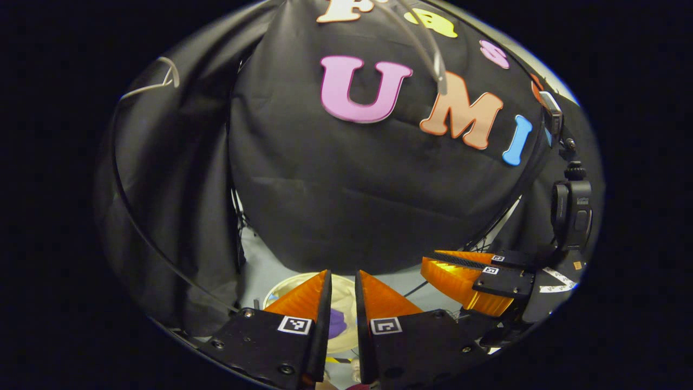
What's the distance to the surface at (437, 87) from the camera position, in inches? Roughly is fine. That's 14 in.
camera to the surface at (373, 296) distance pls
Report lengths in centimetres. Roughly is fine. Roughly 11 cm.
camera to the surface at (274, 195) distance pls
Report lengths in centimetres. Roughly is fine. Looks like 58 cm.
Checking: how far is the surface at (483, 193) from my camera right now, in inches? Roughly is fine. 22 in or so.
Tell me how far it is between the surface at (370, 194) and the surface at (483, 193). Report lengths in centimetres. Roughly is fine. Approximately 49 cm.
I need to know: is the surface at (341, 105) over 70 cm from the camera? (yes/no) no
